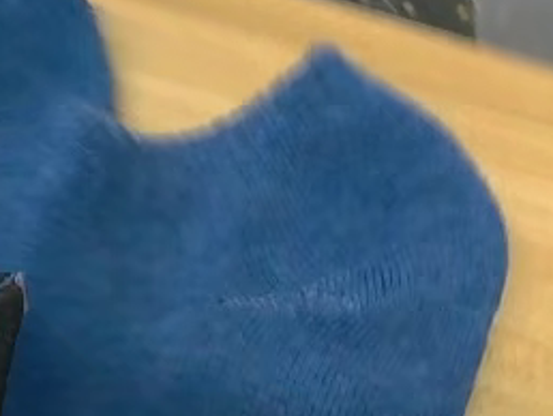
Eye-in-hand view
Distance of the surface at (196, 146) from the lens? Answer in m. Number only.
0.148

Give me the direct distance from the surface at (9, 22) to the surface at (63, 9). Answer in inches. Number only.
0.4

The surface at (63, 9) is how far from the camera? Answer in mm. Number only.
150

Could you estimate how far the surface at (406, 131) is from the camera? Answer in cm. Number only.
16.1

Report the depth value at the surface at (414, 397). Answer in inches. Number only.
5.3

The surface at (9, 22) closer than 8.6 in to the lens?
Yes

